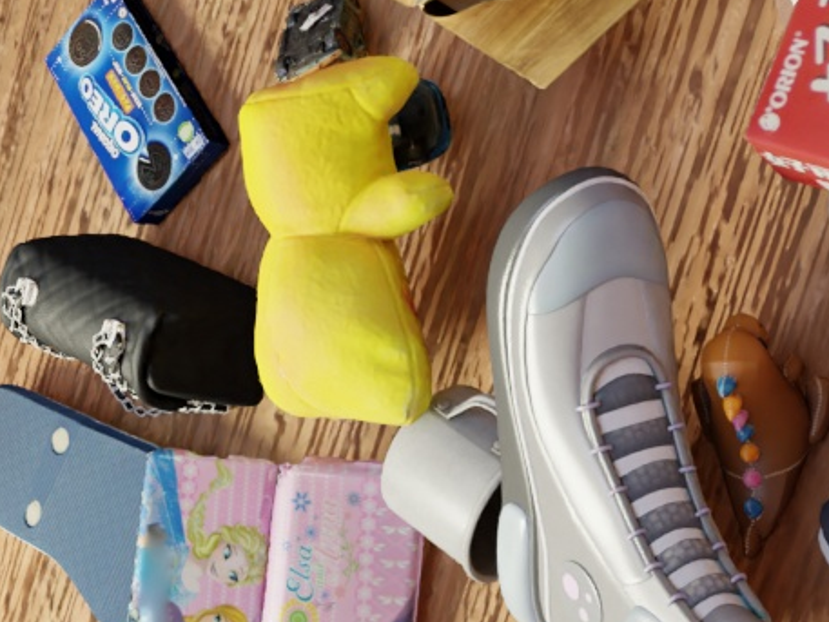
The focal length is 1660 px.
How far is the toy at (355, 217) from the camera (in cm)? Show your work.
Opposite edges: (346, 60), (369, 423)
Real size ≈ 19.4 cm
Apparent size = √((369 - 346)² + (423 - 60)²) = 364 px
Distance = focal length · real size / apparent size = 1660 · 19.4 / 364 = 88.5 cm
